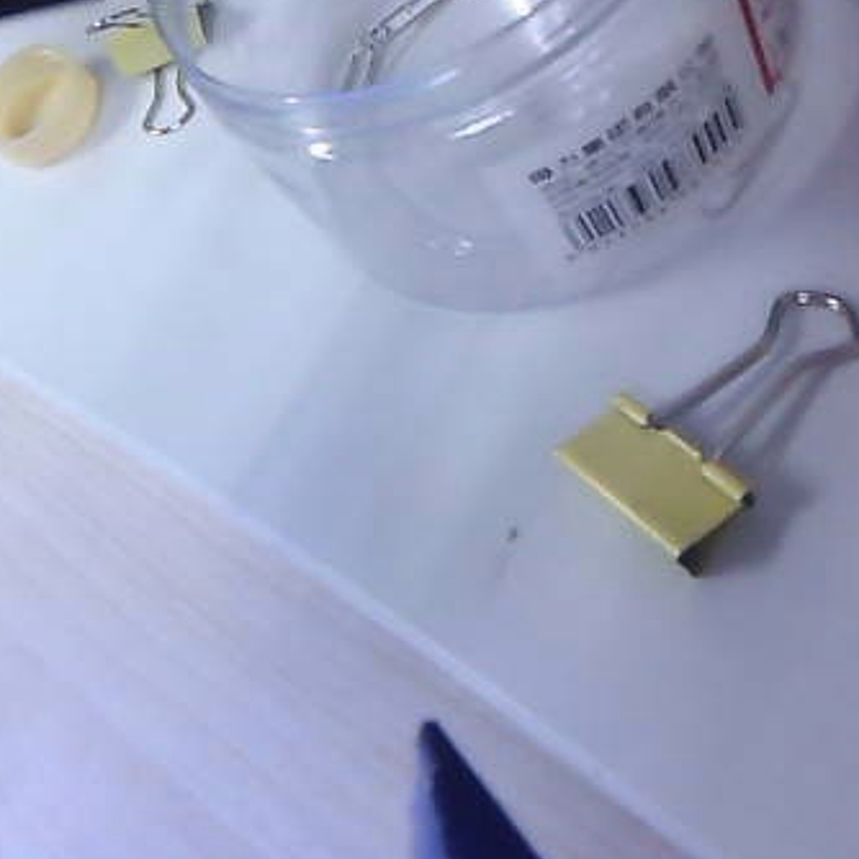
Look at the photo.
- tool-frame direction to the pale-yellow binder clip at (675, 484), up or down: Down.
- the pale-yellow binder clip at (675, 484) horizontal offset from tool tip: Right by 0.069 m.
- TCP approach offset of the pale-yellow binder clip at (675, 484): 0.074 m.
